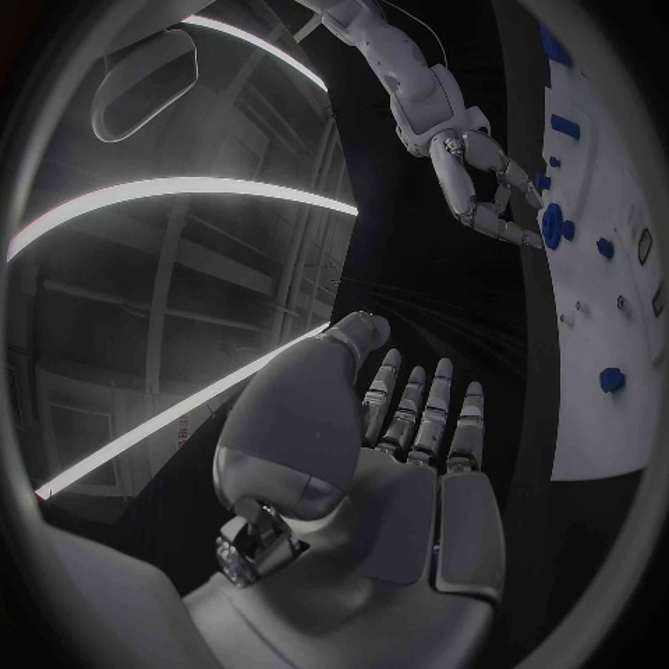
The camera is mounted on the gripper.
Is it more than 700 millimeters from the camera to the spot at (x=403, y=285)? Yes.
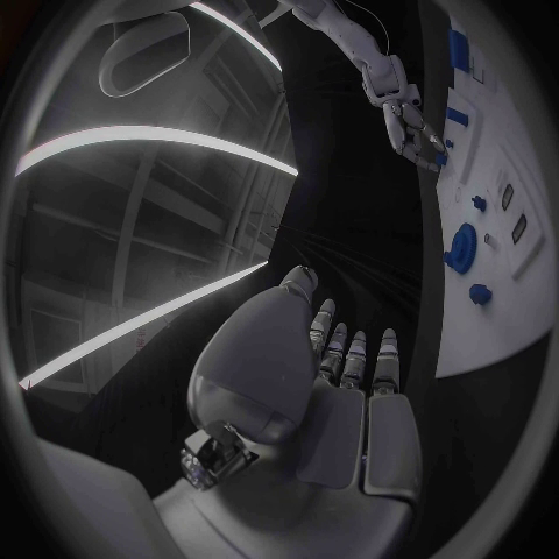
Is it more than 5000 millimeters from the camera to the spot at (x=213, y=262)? No.
